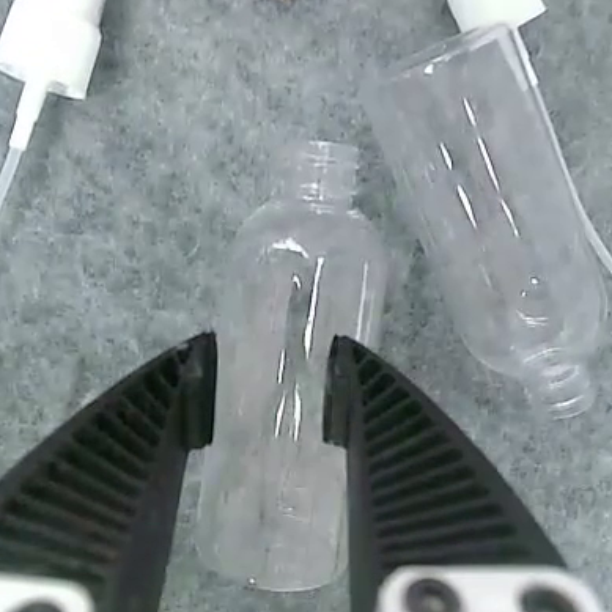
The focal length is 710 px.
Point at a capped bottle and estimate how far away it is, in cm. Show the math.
Location: (483, 199)
Endpoints: (432, 49), (577, 411)
Size in pixels = √((577 − 432)² + (411 − 49)²) = 390 px
True size ≈ 12.5 cm
Depth = focal length × true size ÷ size in pixels = 710 × 12.5 ÷ 390 = 22.8 cm
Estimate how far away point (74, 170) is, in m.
0.192
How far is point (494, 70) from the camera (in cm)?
20.8
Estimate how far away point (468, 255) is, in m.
0.217
